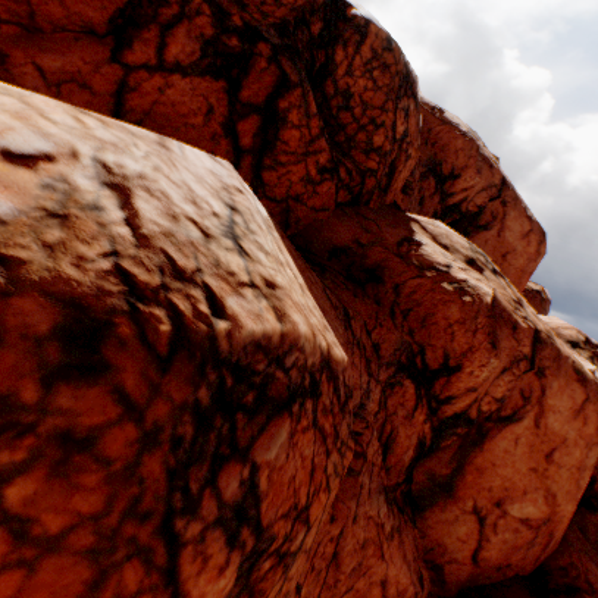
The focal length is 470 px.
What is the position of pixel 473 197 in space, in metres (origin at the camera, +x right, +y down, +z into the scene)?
(10.64, -6.24, 28.87)

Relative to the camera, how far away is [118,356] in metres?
3.62

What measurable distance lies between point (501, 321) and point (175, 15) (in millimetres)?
13907

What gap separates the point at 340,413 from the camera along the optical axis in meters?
7.97

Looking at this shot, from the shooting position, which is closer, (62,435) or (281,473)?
(62,435)

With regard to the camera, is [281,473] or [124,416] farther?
[281,473]

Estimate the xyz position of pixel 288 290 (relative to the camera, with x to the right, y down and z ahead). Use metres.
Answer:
(-0.15, -0.13, 6.54)

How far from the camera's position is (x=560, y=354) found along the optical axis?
19.8 m

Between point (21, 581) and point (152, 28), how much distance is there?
1196cm

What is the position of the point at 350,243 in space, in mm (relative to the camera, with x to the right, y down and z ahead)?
(1648, -1831, 15188)

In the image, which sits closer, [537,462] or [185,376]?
[185,376]

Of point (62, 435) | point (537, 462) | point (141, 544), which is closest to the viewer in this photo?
point (62, 435)

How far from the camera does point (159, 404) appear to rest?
392 centimetres

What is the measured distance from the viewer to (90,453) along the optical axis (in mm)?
3592

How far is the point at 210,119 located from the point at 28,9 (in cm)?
480

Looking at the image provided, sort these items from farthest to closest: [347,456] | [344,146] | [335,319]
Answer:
[344,146] > [335,319] > [347,456]

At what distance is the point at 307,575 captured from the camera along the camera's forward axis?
30.2 feet

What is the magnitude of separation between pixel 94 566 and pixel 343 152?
1396 cm

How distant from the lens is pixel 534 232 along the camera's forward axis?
33715mm

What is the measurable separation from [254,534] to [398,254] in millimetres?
11544

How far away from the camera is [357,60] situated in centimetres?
1513

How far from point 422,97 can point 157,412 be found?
2881 cm

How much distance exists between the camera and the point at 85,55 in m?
10.7
